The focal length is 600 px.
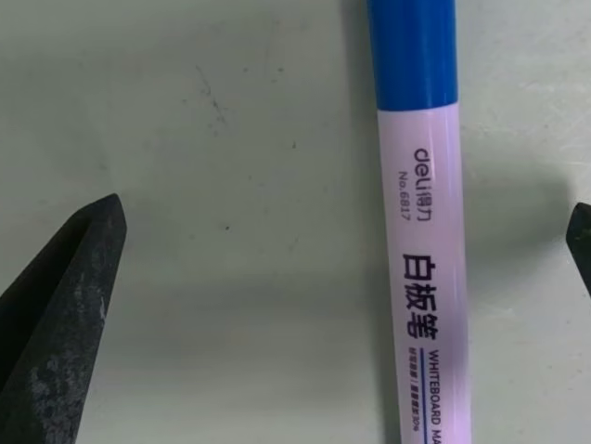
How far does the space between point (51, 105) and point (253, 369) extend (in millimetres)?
74

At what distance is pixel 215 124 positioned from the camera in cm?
12.6

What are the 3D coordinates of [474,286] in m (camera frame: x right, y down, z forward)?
(0.041, 0.015, 0.136)

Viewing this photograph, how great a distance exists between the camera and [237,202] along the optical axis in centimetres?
13.1

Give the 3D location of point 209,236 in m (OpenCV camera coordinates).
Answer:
(-0.019, 0.003, 0.133)

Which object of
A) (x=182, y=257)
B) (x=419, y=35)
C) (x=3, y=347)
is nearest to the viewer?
(x=3, y=347)

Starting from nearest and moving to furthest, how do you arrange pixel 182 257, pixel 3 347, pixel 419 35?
pixel 3 347
pixel 419 35
pixel 182 257

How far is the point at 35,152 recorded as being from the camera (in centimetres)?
12.8

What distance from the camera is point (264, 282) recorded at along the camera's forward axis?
0.447 ft

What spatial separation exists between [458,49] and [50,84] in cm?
8.4

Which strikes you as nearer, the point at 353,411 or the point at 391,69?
the point at 391,69

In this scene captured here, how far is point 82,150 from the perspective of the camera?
127 millimetres

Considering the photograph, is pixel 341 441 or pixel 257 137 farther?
pixel 341 441

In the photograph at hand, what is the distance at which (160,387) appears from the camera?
144mm

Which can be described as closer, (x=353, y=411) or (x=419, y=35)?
(x=419, y=35)

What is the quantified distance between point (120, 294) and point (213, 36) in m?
0.061

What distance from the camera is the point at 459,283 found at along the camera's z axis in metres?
0.122

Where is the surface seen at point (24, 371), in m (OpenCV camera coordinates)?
(-0.036, 0.020, 0.078)

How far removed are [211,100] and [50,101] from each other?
0.109 ft

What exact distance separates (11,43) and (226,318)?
74mm

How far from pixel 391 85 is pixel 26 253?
8.8cm

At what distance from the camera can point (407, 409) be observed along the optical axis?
13.2 cm

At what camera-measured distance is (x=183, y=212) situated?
13.1 cm
